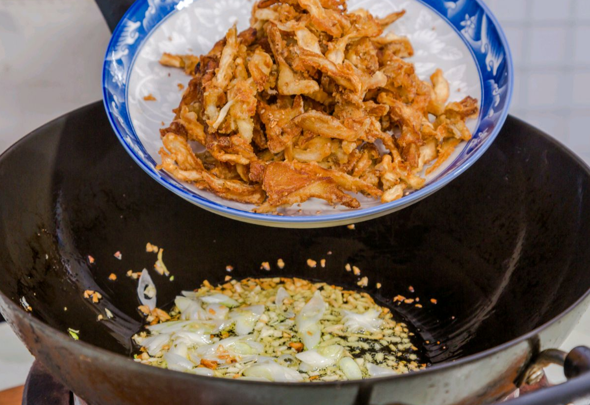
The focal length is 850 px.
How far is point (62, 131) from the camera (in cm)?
47.8
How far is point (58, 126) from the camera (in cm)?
47.5
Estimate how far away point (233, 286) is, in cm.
51.9
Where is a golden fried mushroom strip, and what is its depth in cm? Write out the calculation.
Location: (199, 175)
Edges: (160, 149), (259, 203)
Size in the image = sqrt((259 - 160)^2 + (203 - 149)^2) = 113 px
True size ≈ 5.4 cm
Distance from the camera = focal length * true size / size in the image = 850 * 5.4 / 113 = 40.6 cm
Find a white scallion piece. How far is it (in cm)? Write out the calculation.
Location: (147, 290)
Edges: (143, 269), (150, 310)
Size in the image = sqrt((150 - 143)^2 + (310 - 269)^2) = 42 px
True size ≈ 2.4 cm
Distance from the camera = focal length * true size / size in the image = 850 * 2.4 / 42 = 48.6 cm
